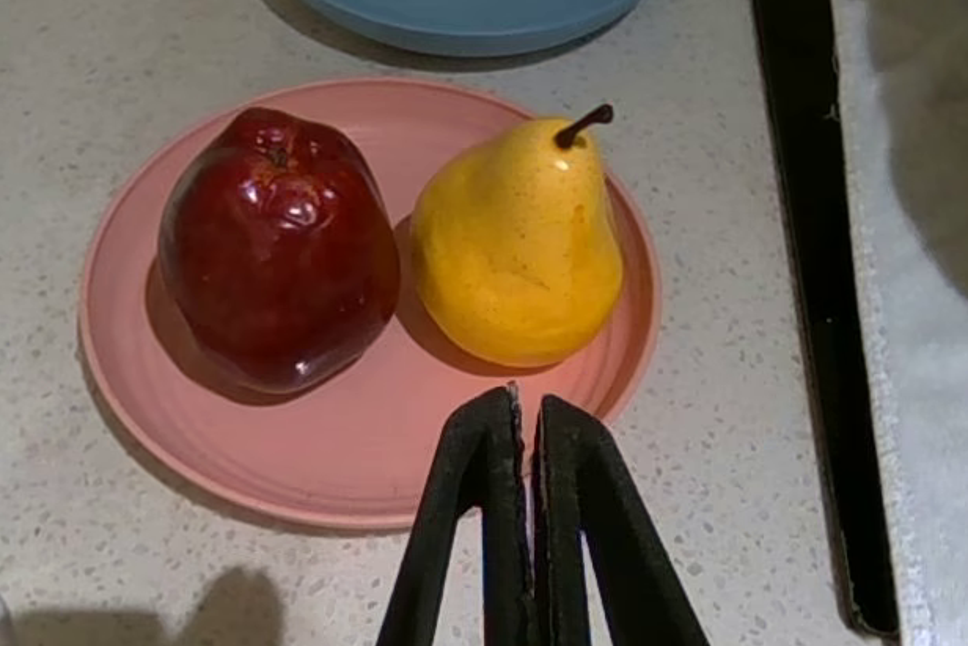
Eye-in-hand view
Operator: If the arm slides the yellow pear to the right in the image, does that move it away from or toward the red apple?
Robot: away from
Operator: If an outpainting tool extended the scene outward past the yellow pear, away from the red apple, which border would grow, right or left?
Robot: right
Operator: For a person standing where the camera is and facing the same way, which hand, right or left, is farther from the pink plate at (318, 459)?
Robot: right
